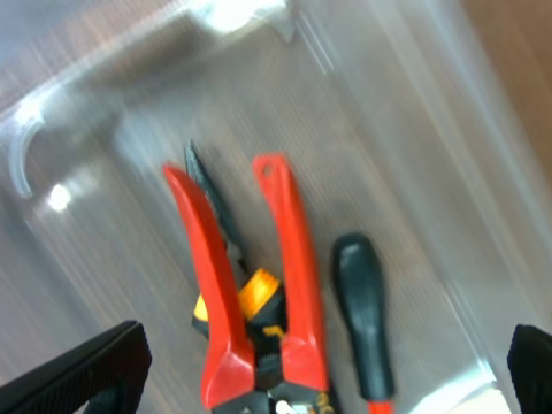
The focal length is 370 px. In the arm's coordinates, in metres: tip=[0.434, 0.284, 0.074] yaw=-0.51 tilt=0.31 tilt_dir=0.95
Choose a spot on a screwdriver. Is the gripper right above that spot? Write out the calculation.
Screwdriver: pixel (354, 260)
Going straight down, the gripper lands at: (324, 261)
Offset right in the picture ≈ 0.013 m
Offset up in the picture ≈ 0.003 m
Picture right, in the arm's axes = (cos(yaw), sin(yaw)) = (cos(-0.51), sin(-0.51)) = (0.873, -0.488)
Picture up, in the arm's axes = (-sin(yaw), cos(yaw)) = (0.488, 0.873)
Move = offset right × picture right + offset up × picture up = 0.013 × (0.873, -0.488) + 0.003 × (0.488, 0.873) = (0.013, -0.004) m
New position = tip + move = (0.434, 0.284) + (0.013, -0.004) = (0.447, 0.280) m
Length of the move = √(0.013² + (-0.004)²) = 0.014 m
Lined up (within 0.02 m)? 0.014 < 0.02, so yes
